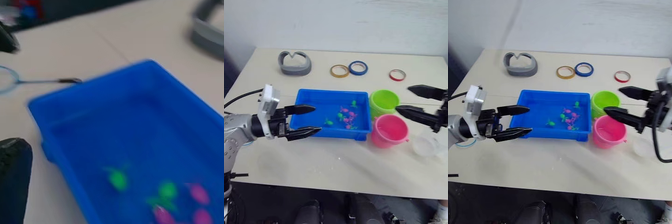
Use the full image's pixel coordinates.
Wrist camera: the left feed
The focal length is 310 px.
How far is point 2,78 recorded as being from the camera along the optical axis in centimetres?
57.8

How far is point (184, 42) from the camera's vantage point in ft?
2.145

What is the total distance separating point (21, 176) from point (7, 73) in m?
0.536

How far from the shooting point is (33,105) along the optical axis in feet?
1.302

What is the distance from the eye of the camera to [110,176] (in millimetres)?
364

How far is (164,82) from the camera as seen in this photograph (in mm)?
454

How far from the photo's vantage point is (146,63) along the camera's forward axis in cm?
46.0

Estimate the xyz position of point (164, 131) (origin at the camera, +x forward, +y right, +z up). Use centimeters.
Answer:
(41.8, 7.1, -2.7)

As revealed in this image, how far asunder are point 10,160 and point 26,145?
0.015 meters

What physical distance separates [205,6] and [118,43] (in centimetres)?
19.7

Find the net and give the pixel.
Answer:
[18,78]

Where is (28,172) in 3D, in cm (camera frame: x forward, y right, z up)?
(9.6, -2.6, -1.9)

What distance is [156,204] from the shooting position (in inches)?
13.05

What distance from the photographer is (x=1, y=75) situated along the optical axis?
587mm

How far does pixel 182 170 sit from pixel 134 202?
0.234 feet
